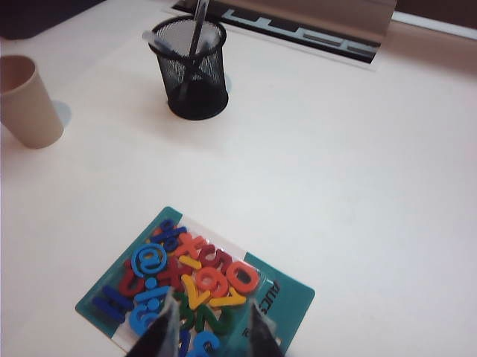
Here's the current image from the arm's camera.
Along the gripper's forward direction, how far do the fingertips have left to the pen container at pixel (x=192, y=77) (meters)? Digits only. -> 0.340
left or right for the pen container at pixel (x=192, y=77) -> left
From the fingertips, how far forward (along the gripper axis) is the beige paper cup at pixel (x=28, y=114) (meters)? Digits only. -> 0.292
